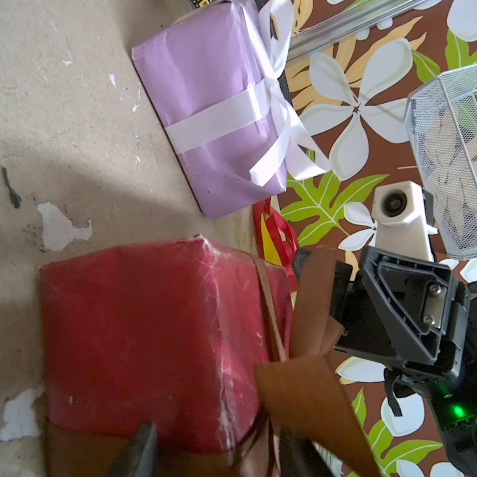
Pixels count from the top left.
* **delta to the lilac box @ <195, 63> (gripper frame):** 0.7 inches left, 4.1 inches up, 7.4 inches forward
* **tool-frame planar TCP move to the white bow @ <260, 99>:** 1.1 inches right, 3.3 inches up
